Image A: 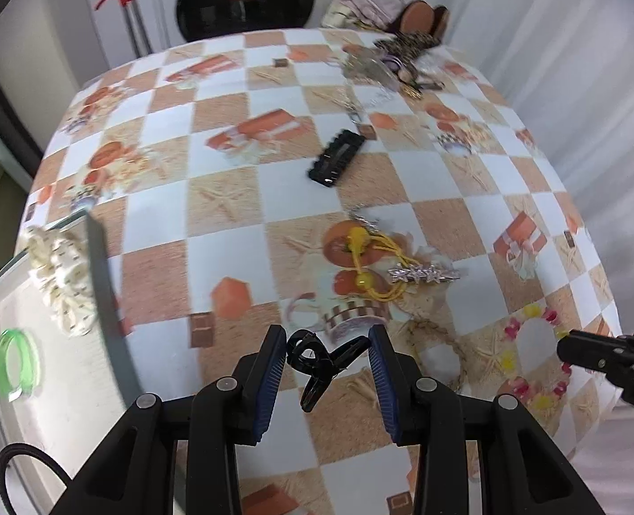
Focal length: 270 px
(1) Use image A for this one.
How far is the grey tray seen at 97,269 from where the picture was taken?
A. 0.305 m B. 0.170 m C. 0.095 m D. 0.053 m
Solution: B.
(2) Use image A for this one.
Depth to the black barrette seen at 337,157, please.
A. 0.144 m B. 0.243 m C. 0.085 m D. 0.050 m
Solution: B.
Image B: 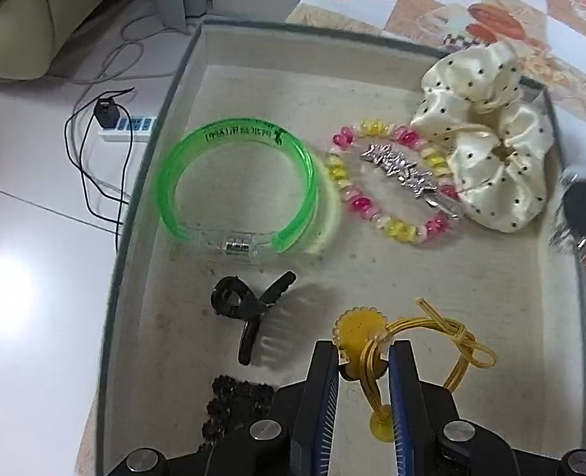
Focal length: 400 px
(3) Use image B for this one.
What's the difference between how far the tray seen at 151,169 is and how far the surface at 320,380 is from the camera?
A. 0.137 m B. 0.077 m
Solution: B.
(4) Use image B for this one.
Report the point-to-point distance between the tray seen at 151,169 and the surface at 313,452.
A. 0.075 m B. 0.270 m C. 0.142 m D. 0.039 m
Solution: C.
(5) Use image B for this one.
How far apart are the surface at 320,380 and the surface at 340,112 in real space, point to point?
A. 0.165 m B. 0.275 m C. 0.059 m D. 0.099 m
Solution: A.
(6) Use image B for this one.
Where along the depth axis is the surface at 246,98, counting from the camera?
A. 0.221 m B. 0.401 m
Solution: A.
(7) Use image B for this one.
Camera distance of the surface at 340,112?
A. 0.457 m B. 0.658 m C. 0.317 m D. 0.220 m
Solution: D.
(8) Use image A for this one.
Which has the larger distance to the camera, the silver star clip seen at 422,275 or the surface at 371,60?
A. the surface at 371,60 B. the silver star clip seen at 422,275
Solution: A.
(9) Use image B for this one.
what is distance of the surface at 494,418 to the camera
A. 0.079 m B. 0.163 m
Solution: B.
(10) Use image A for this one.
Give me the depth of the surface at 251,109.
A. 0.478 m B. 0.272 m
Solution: B.
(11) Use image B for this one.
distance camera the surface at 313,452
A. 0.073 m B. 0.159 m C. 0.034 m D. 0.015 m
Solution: A.
